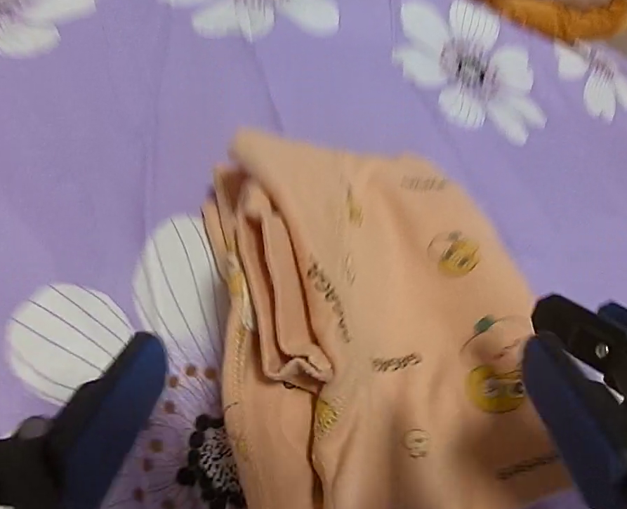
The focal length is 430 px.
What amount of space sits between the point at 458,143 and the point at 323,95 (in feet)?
0.443

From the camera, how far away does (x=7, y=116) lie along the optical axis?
0.240 metres

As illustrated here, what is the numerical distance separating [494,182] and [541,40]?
380mm

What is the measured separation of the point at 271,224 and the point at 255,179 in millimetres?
30

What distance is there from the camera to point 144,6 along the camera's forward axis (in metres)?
0.376

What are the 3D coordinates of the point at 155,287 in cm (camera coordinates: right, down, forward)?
(-8.0, 1.8, 20.8)

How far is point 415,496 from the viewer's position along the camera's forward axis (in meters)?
0.152

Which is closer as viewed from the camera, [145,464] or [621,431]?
[621,431]

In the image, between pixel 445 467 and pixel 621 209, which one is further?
pixel 621 209

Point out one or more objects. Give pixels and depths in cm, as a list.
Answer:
- orange garment [383,354]: 19.5 cm
- purple flowered bedspread [32,150]: 23.2 cm

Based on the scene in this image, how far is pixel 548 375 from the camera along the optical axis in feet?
0.300

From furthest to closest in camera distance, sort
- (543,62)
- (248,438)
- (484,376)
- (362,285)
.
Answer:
(543,62)
(362,285)
(484,376)
(248,438)

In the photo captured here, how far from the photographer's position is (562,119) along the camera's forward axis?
0.511m

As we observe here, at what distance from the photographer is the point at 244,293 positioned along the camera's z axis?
154 millimetres

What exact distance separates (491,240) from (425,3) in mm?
418

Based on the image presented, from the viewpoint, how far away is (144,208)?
235mm

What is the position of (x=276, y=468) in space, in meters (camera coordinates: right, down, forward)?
(-0.014, 0.077, 0.141)

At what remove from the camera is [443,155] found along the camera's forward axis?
361 mm
